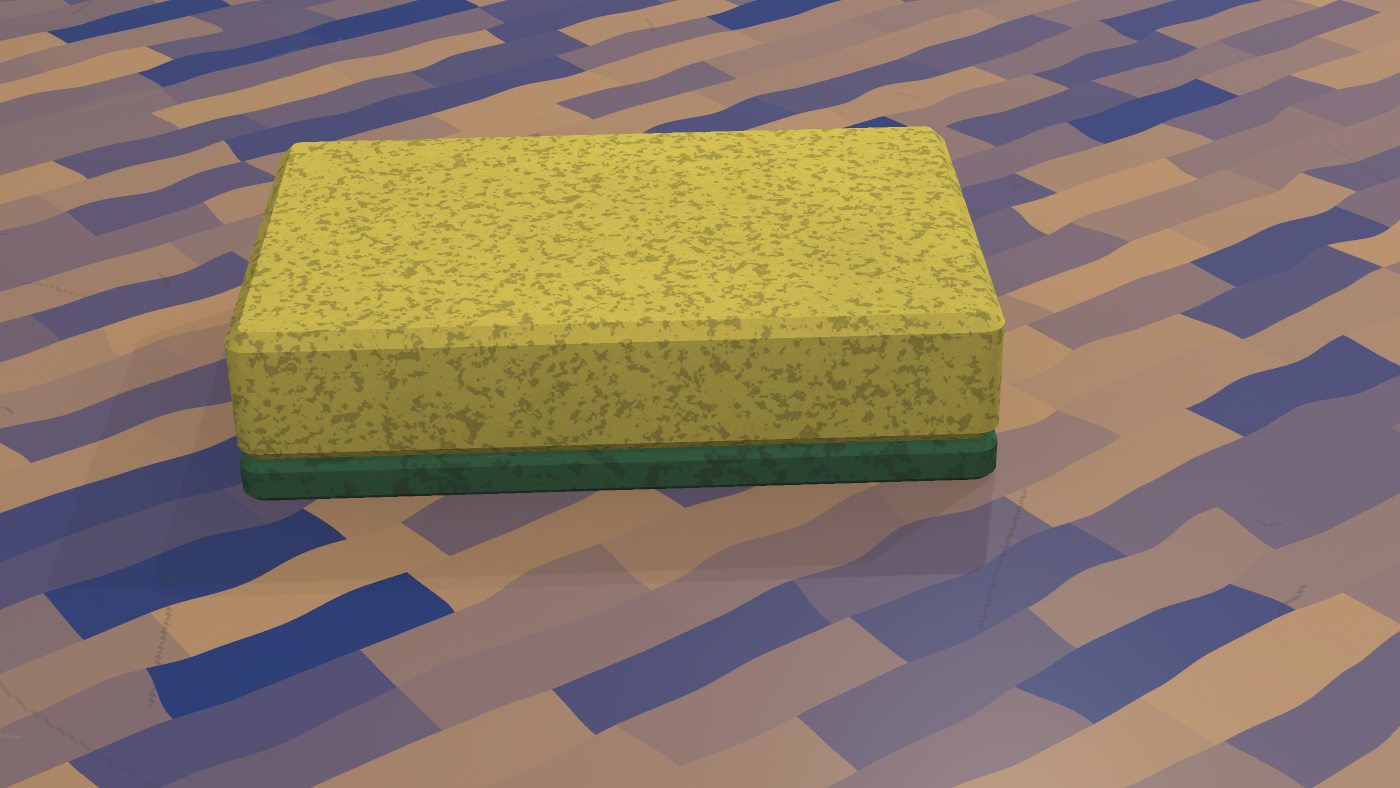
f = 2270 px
**Question:** i need the depth for the point at [319, 149]
Measure in millimetres. A rough figure will do. Don't use digits.
**Answer:** Three hundred fifty-two millimetres.

**Question:** Does the point at [793, 318] lie beyond 500 millimetres of the camera? Reply YES or NO.
**Answer:** NO.

**Question:** Please tell me the depth of the sponge seen at [614, 316] as seen from the camera. Measure in millimetres. A rough figure will do. Don't use digits.
**Answer:** Three hundred two millimetres.

